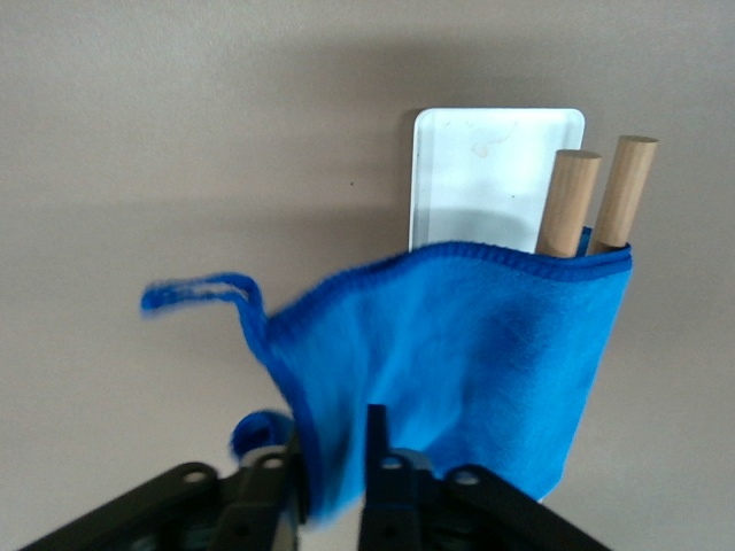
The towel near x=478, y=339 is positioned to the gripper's right.
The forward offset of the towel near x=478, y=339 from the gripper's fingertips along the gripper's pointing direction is 3 cm.
